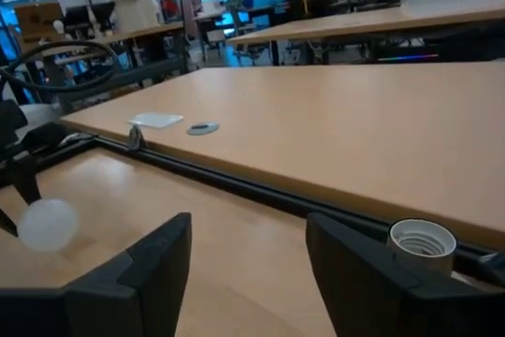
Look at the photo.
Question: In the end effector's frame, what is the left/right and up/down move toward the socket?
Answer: 13.1 cm right and 6.9 cm down in the gripper's own frame.

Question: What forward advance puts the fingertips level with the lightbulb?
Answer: 19.4 cm.

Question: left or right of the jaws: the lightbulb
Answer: Hmm, left.

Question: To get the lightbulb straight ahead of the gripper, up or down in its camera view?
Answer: In the picture, down.

